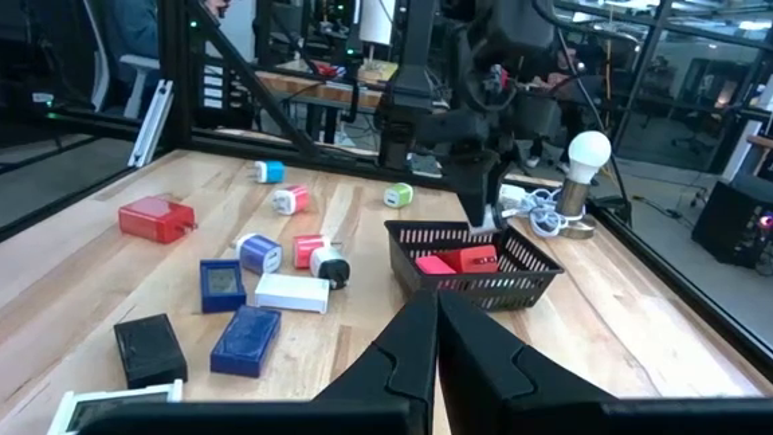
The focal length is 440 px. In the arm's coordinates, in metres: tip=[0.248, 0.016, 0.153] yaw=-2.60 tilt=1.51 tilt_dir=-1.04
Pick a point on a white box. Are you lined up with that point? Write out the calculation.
White box: pixel (285, 290)
Going straight down, the gripper lands: below the picture
Offset right in the picture ≈ -0.096 m
Offset up in the picture ≈ 0.241 m
Picture right, in the arm's axes = (cos(yaw), sin(yaw)) = (cos(-2.60), sin(-2.60)) = (-0.857, -0.516)
Picture up, in the arm's axes = (-sin(yaw), cos(yaw)) = (0.516, -0.857)
Move = offset right × picture right + offset up × picture up = -0.096 × (-0.857, -0.516) + 0.241 × (0.516, -0.857) = (0.207, -0.157) m
New position = tip + move = (0.248, 0.016) + (0.207, -0.157) = (0.455, -0.141) m
Distance to move = √(0.207² + (-0.157)²) = 0.260 m
Lined up (within 0.02 m)? 0.260 ≥ 0.02, so no
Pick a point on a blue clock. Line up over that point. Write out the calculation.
Blue clock: pixel (222, 287)
Going straight down, the gripper lands: below the picture
Offset right in the picture ≈ -0.148 m
Offset up in the picture ≈ 0.234 m
Picture right, in the arm's axes = (cos(yaw), sin(yaw)) = (cos(-2.60), sin(-2.60)) = (-0.857, -0.516)
Picture up, in the arm's axes = (-sin(yaw), cos(yaw)) = (0.516, -0.857)
Move = offset right × picture right + offset up × picture up = -0.148 × (-0.857, -0.516) + 0.234 × (0.516, -0.857) = (0.248, -0.124) m
New position = tip + move = (0.248, 0.016) + (0.248, -0.124) = (0.496, -0.108) m
Distance to move = √(0.248² + (-0.124)²) = 0.277 m
Lined up before the move (within 0.02 m)? 0.277 ≥ 0.02, so no
